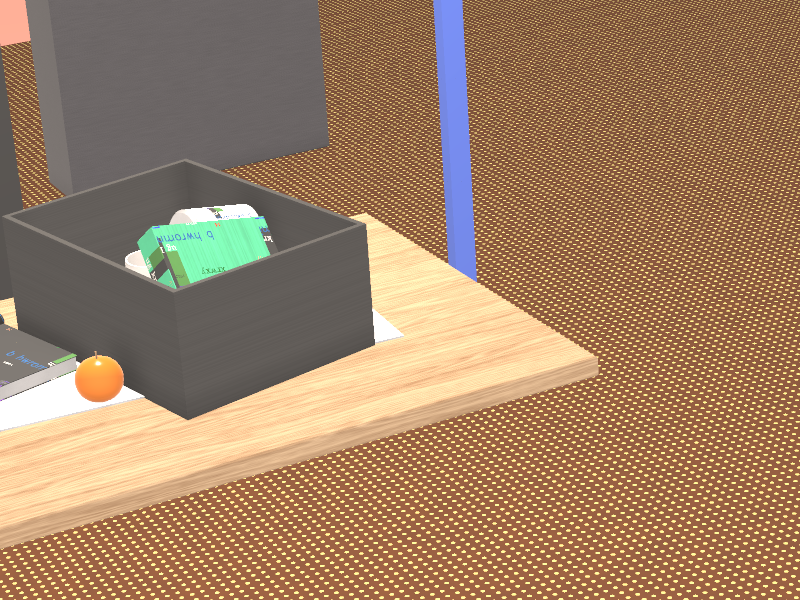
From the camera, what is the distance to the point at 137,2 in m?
5.619

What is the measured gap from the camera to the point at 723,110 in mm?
6118

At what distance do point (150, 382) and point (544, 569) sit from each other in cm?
133.8

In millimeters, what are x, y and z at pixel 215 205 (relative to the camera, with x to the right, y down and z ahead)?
(-258, -132, 2919)

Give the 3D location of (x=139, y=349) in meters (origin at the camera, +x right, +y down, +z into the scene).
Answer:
(-0.324, 0.062, 2.602)

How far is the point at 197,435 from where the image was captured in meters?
2.521

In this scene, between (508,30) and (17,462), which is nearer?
(17,462)

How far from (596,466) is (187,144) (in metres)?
2.116

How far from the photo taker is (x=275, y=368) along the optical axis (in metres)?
2.633

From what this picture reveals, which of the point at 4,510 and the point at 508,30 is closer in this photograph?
the point at 4,510

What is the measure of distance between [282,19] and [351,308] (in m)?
3.255

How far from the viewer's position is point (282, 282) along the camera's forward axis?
8.543 ft

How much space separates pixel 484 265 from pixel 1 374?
8.388 feet

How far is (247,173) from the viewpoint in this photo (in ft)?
19.241

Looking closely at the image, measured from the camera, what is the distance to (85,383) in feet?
8.498

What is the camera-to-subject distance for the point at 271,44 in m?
5.846
